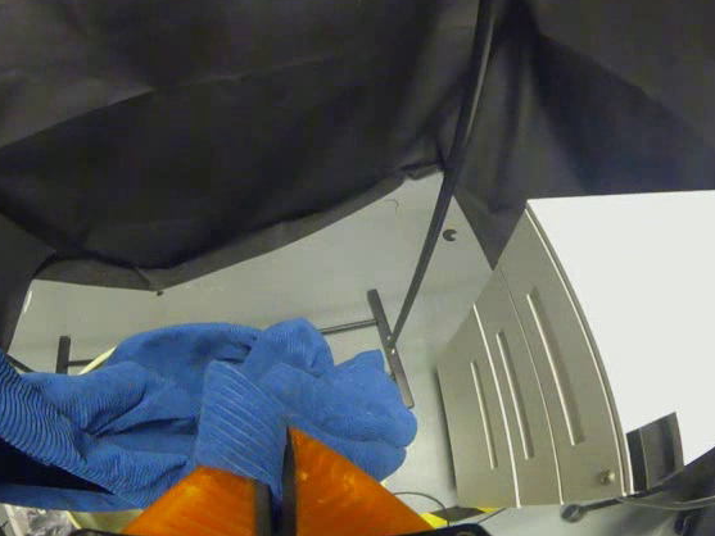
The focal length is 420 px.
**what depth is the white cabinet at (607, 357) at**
335 mm.

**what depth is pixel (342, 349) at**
987 mm.

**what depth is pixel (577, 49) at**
697 mm.

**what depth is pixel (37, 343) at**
871 mm.

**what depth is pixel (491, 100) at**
1118 mm.

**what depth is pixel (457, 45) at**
954 mm.

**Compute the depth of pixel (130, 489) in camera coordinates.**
129 mm.

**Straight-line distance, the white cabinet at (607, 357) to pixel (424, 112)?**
984 mm.

